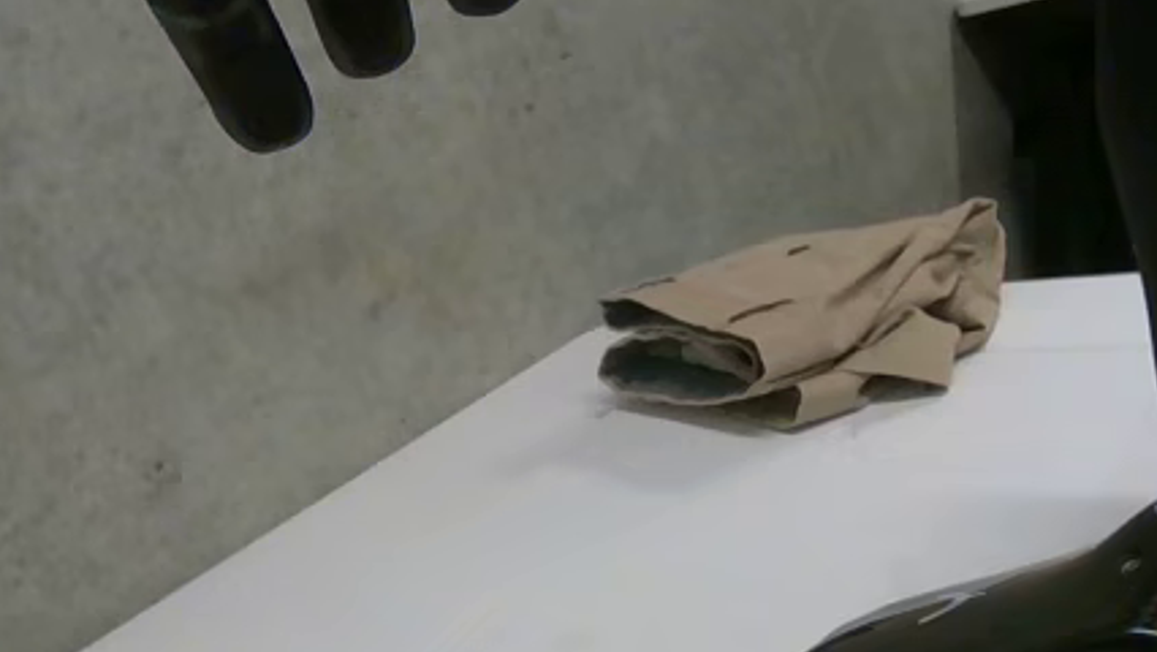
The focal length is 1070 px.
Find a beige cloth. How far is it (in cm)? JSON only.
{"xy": [786, 332], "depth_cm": 61.7}
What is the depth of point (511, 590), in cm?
54.8
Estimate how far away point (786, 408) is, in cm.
64.8
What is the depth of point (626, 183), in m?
1.060
